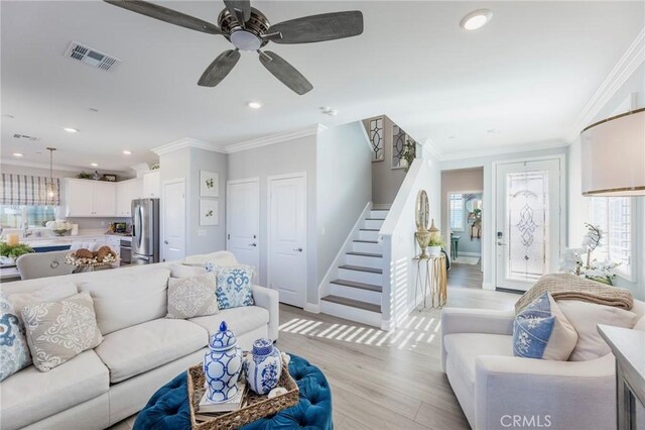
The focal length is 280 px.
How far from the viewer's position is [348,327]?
3.39 m

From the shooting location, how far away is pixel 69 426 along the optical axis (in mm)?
1560

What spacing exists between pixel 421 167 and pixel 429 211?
869 millimetres

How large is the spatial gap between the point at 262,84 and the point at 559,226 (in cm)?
505

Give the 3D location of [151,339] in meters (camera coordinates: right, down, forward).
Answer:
(-1.25, 0.91, 2.02)

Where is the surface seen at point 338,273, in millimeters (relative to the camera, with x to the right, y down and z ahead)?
(245, 908, 4309)

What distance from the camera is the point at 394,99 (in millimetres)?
2979

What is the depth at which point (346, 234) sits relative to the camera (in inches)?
183

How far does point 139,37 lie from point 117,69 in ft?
1.99

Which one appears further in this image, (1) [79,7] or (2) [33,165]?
(2) [33,165]

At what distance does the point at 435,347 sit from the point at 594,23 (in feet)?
9.50

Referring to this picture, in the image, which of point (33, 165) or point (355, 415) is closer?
point (355, 415)

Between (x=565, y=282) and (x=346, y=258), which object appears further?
(x=346, y=258)

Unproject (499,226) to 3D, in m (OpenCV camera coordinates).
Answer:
(3.20, 0.21, 4.98)

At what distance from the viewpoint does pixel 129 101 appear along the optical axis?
305cm

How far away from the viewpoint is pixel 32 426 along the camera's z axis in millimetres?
1429

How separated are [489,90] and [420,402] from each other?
2.85m

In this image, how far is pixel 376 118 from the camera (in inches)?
241

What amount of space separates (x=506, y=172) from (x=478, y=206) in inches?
194

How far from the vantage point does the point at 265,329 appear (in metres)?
2.79

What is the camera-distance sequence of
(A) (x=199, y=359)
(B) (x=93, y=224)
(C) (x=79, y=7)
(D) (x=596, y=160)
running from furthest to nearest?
(B) (x=93, y=224) > (A) (x=199, y=359) > (C) (x=79, y=7) > (D) (x=596, y=160)

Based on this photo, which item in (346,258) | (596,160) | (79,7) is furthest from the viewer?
(346,258)

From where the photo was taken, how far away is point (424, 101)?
3016 mm
